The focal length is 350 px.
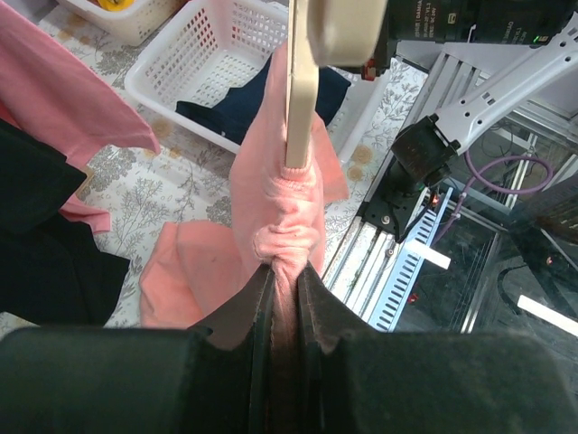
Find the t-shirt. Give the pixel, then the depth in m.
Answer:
[281,209], 0.132 m

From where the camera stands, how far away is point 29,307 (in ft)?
1.465

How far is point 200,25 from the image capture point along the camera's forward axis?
60.0cm

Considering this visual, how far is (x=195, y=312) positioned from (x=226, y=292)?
5.1cm

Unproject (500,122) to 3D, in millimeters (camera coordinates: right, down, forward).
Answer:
(427, -202, 706)

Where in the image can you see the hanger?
(301, 100)

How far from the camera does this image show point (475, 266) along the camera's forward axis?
570 mm

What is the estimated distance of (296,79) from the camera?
99mm

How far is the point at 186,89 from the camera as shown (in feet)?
2.064

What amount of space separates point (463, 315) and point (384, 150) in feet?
0.998

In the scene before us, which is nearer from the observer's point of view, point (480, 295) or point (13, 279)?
point (13, 279)

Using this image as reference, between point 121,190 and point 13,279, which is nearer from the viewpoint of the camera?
point 13,279

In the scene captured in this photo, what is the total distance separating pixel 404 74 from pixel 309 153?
2.157 ft

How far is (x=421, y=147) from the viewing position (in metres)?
0.477

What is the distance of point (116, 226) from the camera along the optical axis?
549 millimetres

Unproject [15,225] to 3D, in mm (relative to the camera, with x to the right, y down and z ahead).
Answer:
(-225, 3, 283)

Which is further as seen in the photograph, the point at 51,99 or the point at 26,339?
the point at 51,99

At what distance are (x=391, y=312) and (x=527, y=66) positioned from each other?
371 millimetres

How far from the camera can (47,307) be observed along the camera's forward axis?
1.475 ft
